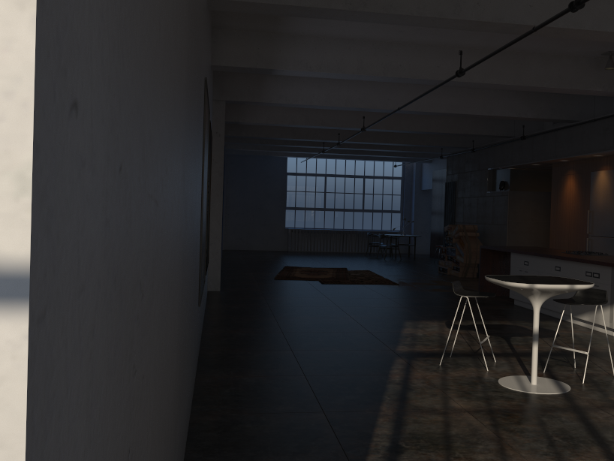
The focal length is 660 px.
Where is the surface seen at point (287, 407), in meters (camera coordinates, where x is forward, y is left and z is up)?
(5.07, 0.14, -1.34)

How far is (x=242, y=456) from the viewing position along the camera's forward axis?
159 inches

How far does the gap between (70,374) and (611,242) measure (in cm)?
1262

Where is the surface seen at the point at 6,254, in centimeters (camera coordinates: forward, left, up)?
(60, 26, -2)

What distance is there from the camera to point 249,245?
2528 centimetres

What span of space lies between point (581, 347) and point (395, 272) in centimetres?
943

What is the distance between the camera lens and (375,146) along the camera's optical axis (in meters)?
20.1

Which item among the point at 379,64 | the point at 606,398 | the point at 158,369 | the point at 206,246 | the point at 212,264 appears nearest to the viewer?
the point at 158,369

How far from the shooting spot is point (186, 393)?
13.4ft

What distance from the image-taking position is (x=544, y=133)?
13487mm

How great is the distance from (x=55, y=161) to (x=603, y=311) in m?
9.05

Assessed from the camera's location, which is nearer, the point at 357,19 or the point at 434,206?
the point at 357,19

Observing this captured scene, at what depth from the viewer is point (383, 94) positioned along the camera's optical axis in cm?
1242

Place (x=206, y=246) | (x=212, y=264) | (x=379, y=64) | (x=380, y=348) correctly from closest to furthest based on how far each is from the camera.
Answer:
(x=380, y=348), (x=206, y=246), (x=379, y=64), (x=212, y=264)

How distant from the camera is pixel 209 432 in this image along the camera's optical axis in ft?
14.6

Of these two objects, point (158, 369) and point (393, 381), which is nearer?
point (158, 369)

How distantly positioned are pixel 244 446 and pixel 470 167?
14.7 meters

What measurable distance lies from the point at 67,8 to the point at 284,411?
4527mm

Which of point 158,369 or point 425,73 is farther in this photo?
point 425,73

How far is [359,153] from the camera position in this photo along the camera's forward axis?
22.1m

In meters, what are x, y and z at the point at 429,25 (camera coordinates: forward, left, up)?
(6.84, -1.27, 2.13)

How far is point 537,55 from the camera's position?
385 inches

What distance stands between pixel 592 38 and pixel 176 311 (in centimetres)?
615
